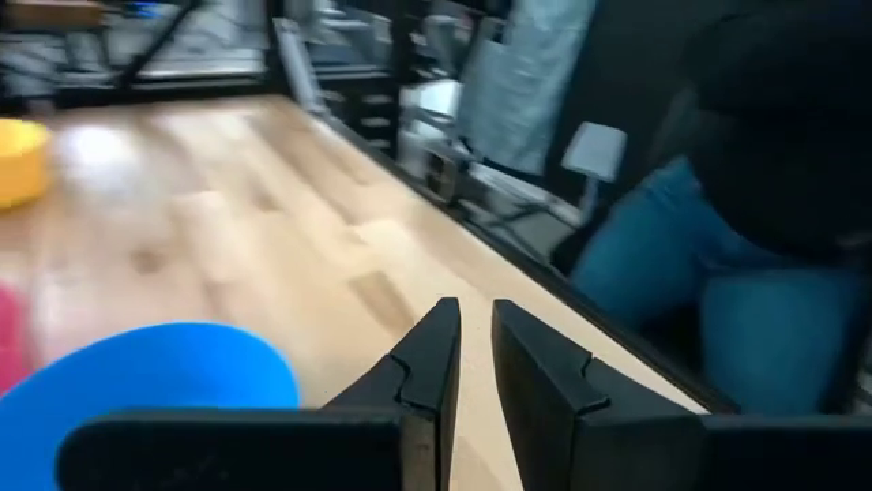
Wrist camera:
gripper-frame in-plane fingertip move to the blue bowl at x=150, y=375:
15.5 centimeters to the left / 7.9 centimeters down.
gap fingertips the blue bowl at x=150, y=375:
19.4 centimeters.
